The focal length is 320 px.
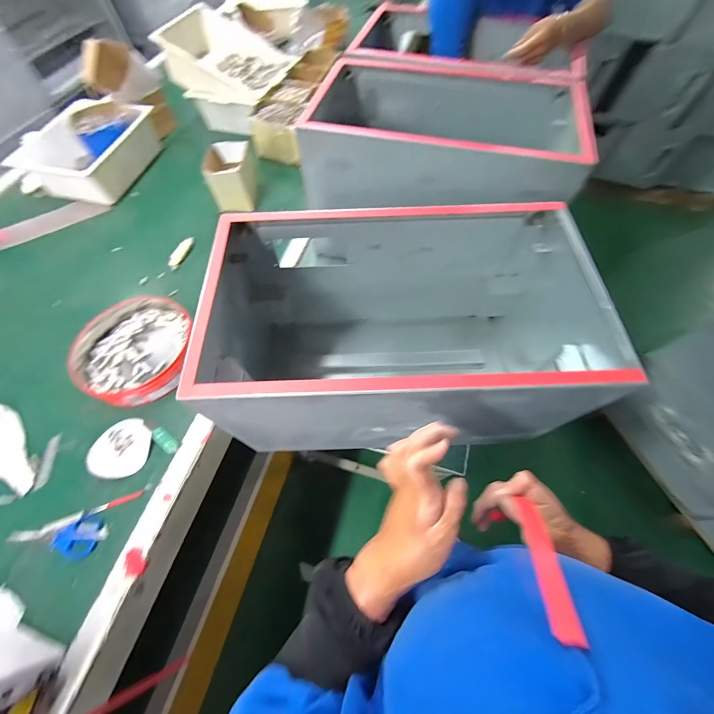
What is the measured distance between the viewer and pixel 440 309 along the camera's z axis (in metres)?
0.73

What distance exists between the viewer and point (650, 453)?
1.05 metres

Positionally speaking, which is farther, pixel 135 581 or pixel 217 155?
pixel 217 155

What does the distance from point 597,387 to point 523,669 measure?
283 mm

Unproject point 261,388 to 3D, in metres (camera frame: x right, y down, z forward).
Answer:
(-0.109, 0.036, 0.360)

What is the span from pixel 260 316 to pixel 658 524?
1.72 metres

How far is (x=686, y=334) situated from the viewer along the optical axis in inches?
35.68

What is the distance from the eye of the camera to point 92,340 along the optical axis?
0.73 meters

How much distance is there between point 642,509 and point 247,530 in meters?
1.59

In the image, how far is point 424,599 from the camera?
28.2 cm

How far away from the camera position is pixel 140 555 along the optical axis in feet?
1.79

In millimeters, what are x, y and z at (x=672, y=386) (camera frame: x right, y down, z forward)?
(973, 92, 977)

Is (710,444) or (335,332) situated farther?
(710,444)

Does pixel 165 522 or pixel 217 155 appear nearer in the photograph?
pixel 165 522

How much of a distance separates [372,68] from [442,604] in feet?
3.23

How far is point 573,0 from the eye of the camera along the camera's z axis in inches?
30.19

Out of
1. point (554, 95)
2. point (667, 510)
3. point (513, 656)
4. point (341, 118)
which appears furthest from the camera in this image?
point (667, 510)

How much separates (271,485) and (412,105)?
4.134 feet

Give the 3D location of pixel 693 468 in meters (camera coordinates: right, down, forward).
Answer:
(1.014, 0.337, 0.953)

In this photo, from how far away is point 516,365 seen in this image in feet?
2.25

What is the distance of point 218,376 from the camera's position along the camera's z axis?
18.54 inches

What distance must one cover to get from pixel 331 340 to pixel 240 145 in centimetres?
64.4

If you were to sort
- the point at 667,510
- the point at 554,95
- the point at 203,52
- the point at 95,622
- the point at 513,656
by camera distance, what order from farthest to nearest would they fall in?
the point at 667,510 > the point at 203,52 > the point at 554,95 > the point at 95,622 > the point at 513,656
